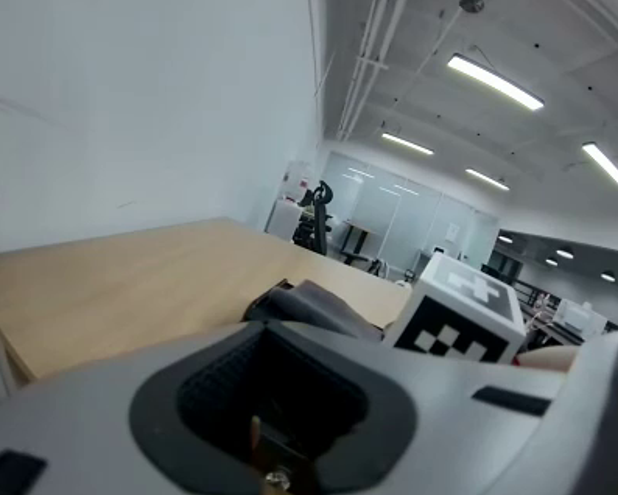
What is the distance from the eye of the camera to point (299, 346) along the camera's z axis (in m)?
0.088

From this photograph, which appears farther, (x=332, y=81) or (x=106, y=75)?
(x=332, y=81)

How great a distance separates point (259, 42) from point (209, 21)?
382 millimetres

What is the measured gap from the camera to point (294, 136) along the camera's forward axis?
2.012m

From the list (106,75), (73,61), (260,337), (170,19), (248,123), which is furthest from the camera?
(248,123)

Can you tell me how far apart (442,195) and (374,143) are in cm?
177.8

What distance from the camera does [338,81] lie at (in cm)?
310.0

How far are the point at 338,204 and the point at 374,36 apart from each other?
10.034 feet

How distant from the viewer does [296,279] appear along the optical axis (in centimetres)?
64.0

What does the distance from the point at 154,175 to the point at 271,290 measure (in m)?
0.453

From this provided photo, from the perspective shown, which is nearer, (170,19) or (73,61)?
(73,61)

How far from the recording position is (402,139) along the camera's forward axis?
13.999 feet

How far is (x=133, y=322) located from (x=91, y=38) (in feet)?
1.480

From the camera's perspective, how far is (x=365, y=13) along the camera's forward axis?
1.927 metres

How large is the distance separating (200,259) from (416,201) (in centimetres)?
483.9

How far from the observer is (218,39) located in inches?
19.05

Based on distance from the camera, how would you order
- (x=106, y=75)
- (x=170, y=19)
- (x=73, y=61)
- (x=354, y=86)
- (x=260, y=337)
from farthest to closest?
(x=354, y=86) > (x=170, y=19) > (x=106, y=75) > (x=73, y=61) > (x=260, y=337)

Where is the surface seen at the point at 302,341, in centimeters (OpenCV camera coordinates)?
(-0.2, 3.8, 9.3)

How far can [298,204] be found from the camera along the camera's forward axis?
2285mm

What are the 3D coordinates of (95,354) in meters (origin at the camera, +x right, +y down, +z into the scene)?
(-0.217, 0.125, 0.181)

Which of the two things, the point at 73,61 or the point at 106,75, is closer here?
the point at 73,61

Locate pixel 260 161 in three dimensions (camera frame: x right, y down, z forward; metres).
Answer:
(-0.285, -0.527, 1.343)

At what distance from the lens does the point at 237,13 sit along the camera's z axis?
491mm
